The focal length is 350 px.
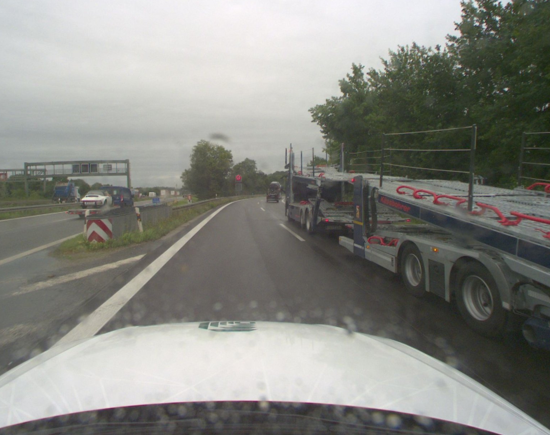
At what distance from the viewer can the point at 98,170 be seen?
6661 cm

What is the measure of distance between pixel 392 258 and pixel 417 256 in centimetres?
77

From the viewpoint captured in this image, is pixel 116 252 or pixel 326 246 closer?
pixel 116 252

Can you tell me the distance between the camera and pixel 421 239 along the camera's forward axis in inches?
253

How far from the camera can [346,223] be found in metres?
9.70

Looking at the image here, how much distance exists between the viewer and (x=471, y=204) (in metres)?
4.95

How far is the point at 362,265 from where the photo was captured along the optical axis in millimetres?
7731

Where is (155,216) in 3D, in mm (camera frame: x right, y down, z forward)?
(-5215, -15, 14449)

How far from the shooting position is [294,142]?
16.5m

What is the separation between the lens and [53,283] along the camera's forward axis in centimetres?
553

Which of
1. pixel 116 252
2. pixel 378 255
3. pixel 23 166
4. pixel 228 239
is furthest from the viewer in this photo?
pixel 23 166

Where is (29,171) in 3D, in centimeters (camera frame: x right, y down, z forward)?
(-5004, -894, 6353)

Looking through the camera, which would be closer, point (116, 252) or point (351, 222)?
point (116, 252)

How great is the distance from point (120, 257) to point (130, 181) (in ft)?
219

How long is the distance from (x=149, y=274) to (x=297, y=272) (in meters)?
2.82

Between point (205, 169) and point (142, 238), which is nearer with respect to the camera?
point (142, 238)

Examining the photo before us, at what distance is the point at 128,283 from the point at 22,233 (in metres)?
10.9

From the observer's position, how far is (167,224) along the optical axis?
12655mm

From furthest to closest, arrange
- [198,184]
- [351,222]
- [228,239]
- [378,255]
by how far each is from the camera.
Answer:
1. [198,184]
2. [228,239]
3. [351,222]
4. [378,255]

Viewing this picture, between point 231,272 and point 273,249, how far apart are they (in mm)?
3042

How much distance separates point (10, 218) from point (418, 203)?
26163 mm

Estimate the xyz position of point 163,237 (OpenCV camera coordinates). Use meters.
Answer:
(-3.87, 0.67, 11.56)

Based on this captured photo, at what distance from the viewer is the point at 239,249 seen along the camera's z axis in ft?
30.5
